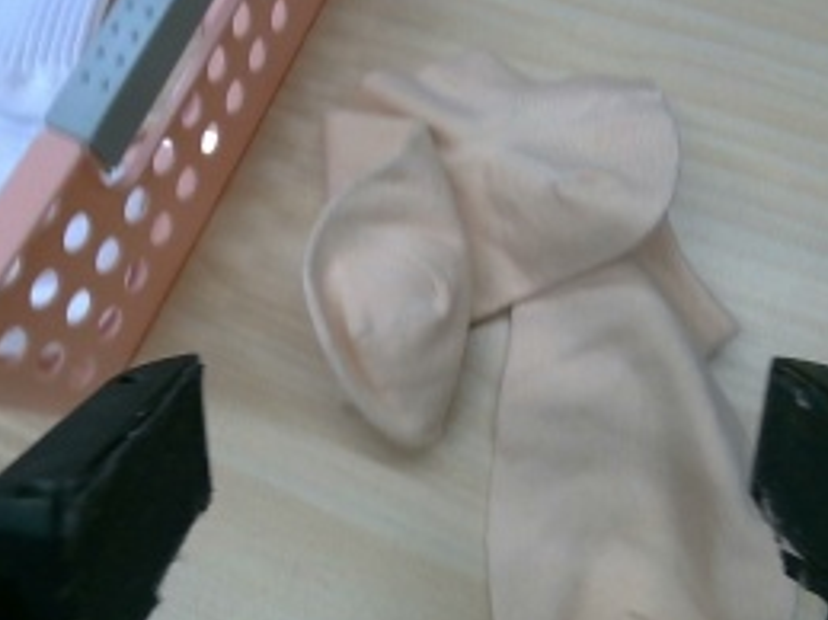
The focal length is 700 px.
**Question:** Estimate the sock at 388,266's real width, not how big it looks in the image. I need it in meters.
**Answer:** My estimate is 0.048 m.

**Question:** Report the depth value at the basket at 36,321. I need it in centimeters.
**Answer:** It's about 15.9 cm away.

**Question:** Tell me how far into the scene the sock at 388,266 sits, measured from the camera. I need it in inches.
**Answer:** Somewhere near 8.1 in.

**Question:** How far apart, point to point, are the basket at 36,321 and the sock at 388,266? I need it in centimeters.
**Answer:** It comes to 9.4 cm.

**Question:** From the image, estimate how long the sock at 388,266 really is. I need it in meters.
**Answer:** It's about 0.100 m long.

